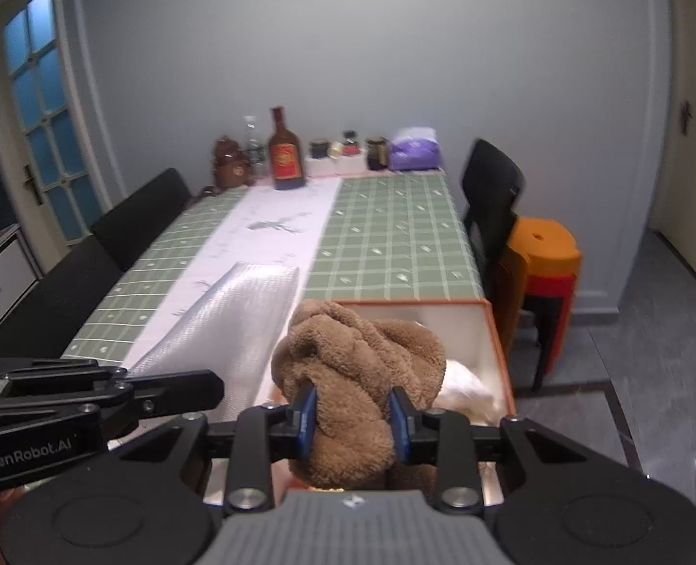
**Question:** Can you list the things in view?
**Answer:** There is a gripper, a brown fluffy cloth, an open box, a table with a checked cloth, bottles, jars, a purple pack, black chairs, stacked stools and doors.

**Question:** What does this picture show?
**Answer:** A black gripper holds a fluffy brown cloth over an open box at the end of a dining table in a room with grey walls.

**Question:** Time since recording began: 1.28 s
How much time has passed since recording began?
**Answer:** 1.28 seconds have passed since recording began.

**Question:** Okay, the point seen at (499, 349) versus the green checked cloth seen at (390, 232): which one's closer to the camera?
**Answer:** the point seen at (499, 349)

